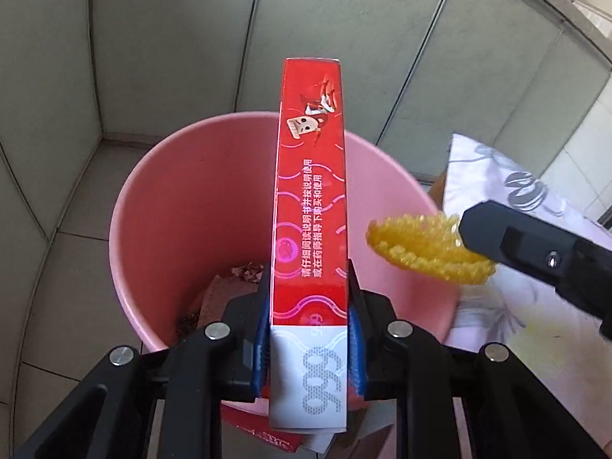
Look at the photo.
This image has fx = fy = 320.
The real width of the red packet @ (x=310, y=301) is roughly 2 cm.
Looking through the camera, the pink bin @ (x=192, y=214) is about 26 cm away.
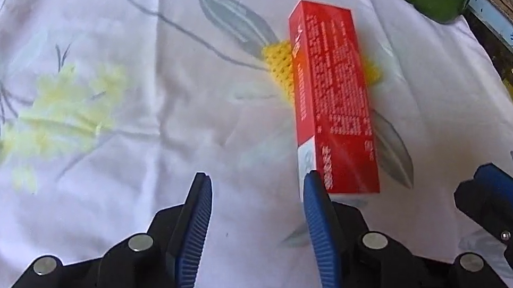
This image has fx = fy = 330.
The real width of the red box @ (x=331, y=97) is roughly 5 cm.
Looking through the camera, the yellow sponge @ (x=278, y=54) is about 23 cm away.
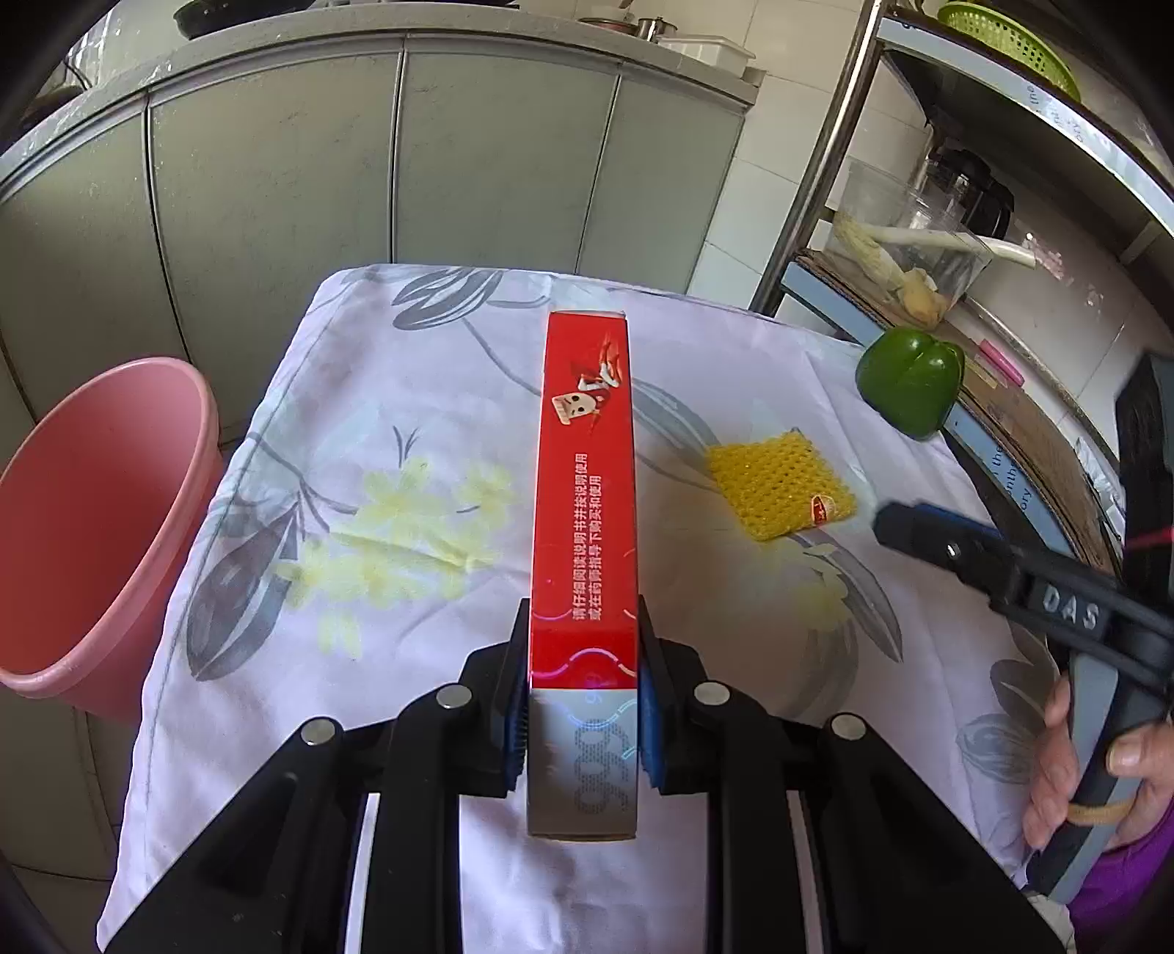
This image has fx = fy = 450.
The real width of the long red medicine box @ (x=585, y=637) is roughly 2 cm.
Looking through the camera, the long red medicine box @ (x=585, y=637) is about 9 cm away.
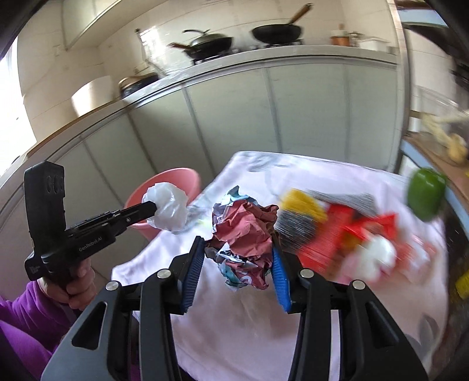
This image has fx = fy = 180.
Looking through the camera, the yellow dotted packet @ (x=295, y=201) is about 21 cm away.
